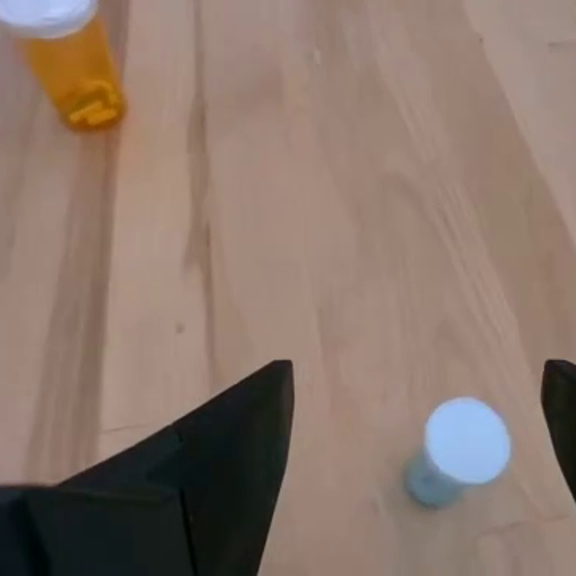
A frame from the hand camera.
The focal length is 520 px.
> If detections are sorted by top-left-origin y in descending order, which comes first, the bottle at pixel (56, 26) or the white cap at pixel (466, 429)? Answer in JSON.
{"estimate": "the white cap"}
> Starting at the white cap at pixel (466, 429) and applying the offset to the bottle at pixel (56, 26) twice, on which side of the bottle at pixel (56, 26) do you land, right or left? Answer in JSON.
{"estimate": "left"}
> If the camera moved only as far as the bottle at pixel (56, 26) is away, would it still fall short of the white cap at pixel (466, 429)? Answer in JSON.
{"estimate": "no"}
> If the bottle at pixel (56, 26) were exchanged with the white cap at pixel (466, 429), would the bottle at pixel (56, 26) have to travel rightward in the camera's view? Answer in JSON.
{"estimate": "yes"}
